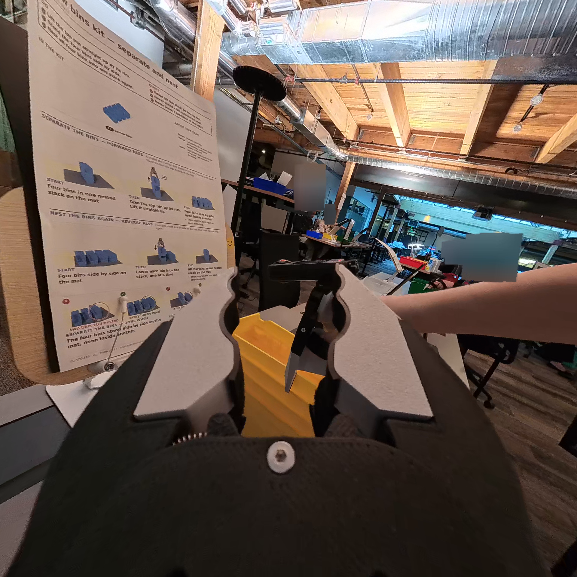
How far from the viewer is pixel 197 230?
1.464 ft

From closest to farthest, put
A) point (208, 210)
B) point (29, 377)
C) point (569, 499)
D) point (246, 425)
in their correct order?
point (29, 377) → point (246, 425) → point (208, 210) → point (569, 499)

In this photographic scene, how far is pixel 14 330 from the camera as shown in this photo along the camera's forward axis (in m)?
0.26

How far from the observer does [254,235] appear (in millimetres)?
3469

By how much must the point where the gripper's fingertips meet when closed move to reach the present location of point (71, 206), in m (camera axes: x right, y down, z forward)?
(-0.258, -0.084, 0.136)

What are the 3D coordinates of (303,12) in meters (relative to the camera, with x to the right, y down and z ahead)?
(0.143, -2.592, 2.273)

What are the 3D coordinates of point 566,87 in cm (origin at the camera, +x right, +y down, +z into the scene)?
(349.2, -253.3, 304.3)

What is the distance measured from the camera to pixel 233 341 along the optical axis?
0.08m

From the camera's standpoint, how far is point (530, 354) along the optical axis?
3868 millimetres

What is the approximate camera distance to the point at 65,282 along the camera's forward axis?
287 millimetres

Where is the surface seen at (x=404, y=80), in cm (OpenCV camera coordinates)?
(134.0, -240.6, 280.6)

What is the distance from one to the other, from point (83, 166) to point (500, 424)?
2.81m

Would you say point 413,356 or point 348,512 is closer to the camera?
point 348,512

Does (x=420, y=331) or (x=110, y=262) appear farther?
(x=110, y=262)

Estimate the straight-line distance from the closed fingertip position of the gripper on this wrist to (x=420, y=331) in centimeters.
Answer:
20.2

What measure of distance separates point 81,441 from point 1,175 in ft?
8.90

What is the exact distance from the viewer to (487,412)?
202.7 cm

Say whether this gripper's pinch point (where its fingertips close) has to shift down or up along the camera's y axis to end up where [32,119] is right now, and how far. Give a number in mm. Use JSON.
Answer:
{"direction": "up", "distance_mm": 161}

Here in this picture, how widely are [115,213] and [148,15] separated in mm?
4151

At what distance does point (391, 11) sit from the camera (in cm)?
191.2

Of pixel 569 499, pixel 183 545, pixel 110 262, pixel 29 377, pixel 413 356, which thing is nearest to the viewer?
pixel 183 545

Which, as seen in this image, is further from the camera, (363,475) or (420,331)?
(420,331)

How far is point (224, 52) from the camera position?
2.91m

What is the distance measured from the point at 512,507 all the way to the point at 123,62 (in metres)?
0.54

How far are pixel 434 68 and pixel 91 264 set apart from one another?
15.874 feet

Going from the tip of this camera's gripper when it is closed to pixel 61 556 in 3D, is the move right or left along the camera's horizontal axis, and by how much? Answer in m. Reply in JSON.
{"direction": "left", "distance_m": 0.036}

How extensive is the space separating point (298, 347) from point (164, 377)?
0.26m
